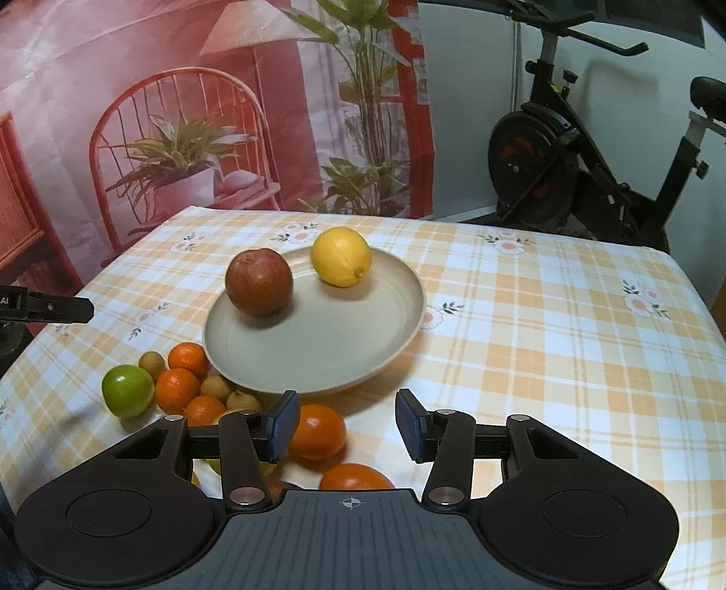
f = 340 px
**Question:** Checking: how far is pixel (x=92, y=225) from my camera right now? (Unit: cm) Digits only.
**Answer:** 56.3

